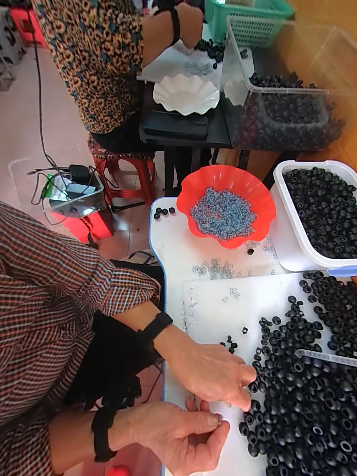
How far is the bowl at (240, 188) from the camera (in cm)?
45.7
